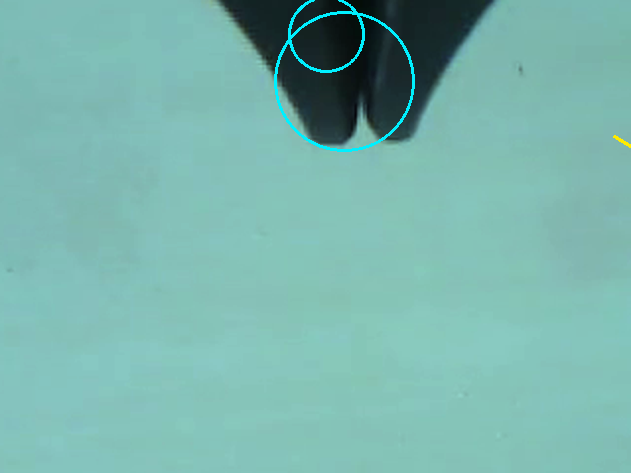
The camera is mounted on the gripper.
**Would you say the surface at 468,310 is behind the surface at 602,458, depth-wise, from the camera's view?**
No

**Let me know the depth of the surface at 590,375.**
21.8 in

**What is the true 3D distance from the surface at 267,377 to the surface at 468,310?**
4.8 in

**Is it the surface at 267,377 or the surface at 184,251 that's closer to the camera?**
The surface at 184,251

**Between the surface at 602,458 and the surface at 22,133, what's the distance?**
17.4 in

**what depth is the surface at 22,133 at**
15.1 in

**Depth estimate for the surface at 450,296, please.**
19.1 in

